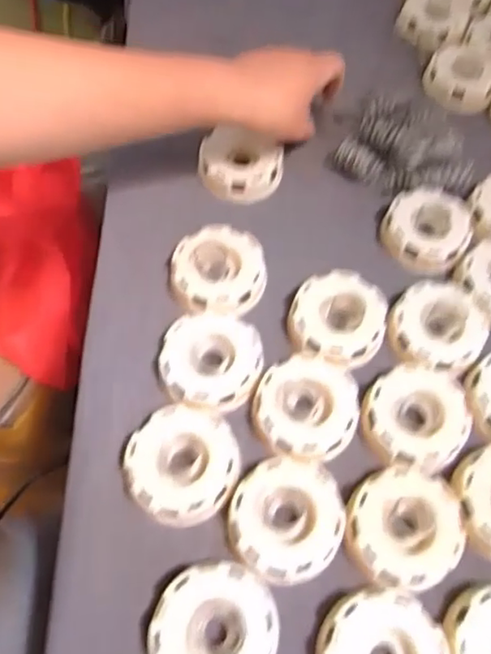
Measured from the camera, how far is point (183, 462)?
34.4 centimetres

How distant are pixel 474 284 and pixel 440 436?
0.12m

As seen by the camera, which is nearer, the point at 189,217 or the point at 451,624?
the point at 451,624

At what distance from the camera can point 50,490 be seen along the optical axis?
702mm

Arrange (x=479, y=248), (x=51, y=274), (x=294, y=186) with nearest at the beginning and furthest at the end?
(x=479, y=248)
(x=294, y=186)
(x=51, y=274)

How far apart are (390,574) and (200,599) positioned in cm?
10.5

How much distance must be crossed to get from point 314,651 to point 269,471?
0.10m

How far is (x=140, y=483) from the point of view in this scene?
0.34 metres

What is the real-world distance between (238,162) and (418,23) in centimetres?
26.2

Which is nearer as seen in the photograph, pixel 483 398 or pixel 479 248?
pixel 483 398

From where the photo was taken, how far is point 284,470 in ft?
1.13

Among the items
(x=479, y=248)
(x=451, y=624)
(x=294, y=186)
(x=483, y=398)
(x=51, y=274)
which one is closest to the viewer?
(x=451, y=624)

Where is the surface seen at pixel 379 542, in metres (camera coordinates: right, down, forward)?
(0.076, 0.121, 0.327)

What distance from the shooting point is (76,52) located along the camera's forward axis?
1.100 ft

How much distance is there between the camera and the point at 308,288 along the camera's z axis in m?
0.40

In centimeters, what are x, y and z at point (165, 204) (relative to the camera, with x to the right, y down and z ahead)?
(-6.3, -9.8, 46.2)

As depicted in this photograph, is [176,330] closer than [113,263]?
Yes

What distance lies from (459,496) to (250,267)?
7.94 inches

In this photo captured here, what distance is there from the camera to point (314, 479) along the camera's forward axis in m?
0.34

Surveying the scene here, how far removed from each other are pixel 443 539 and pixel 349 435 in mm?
78

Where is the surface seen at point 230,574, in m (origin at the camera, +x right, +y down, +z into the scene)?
(-0.008, 0.133, 0.316)

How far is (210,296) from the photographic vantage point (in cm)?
40.0

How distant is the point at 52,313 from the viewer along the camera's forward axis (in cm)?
70.0
